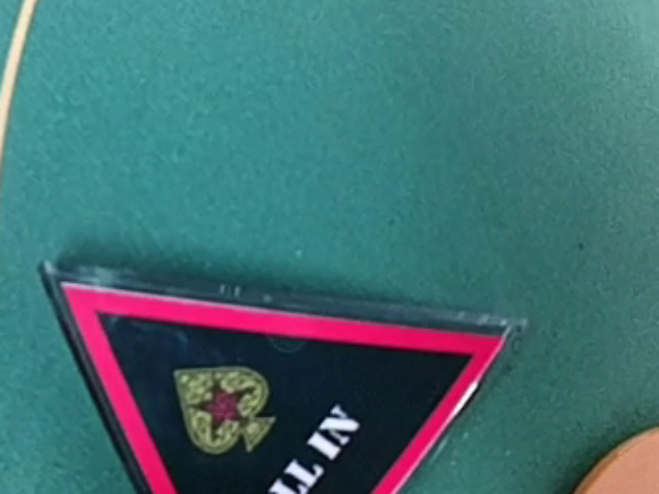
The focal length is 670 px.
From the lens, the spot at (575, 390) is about 0.108 metres away.
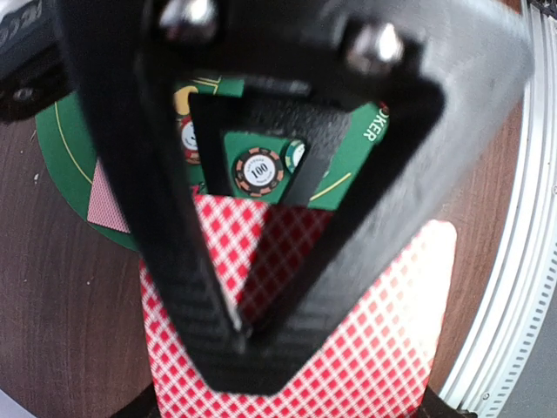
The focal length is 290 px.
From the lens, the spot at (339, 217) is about 0.044 metres away.
